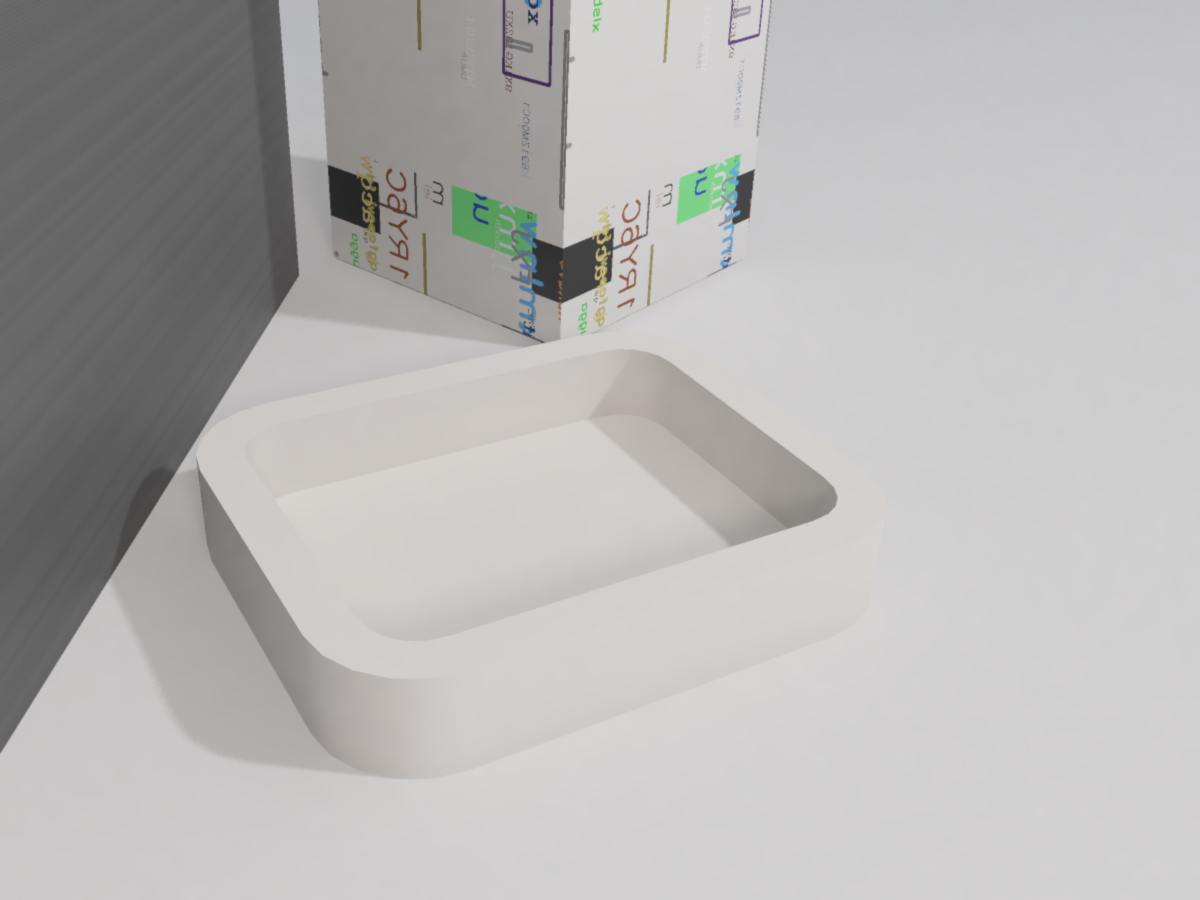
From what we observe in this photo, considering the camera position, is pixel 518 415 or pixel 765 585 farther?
pixel 518 415

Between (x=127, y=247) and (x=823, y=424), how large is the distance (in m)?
0.129

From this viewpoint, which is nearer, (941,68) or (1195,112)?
(1195,112)

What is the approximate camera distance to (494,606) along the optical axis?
0.657 feet

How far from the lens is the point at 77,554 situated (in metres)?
0.194

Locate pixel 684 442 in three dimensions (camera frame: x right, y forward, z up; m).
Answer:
(0.015, 0.244, 0.001)

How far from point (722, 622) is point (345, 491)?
0.238 feet

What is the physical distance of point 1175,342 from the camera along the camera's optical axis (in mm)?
298

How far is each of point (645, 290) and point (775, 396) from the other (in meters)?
0.046

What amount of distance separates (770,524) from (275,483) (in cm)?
8.1

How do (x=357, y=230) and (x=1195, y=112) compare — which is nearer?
(x=357, y=230)

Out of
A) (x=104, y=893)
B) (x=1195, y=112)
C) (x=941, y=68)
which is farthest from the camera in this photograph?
(x=941, y=68)

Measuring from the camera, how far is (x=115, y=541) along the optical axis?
0.208 m

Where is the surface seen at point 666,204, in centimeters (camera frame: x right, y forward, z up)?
(1.4, 29.2, 5.3)

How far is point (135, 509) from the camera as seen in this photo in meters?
0.216

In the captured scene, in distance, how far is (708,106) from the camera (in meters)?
0.292

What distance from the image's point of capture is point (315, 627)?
0.567 feet

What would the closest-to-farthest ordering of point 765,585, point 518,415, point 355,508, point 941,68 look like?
point 765,585, point 355,508, point 518,415, point 941,68

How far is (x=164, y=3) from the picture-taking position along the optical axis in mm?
214

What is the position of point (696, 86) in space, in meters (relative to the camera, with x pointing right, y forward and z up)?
(0.020, 0.286, 0.077)

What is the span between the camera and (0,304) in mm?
166

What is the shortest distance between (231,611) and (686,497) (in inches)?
3.00

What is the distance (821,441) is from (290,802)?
10.1 cm
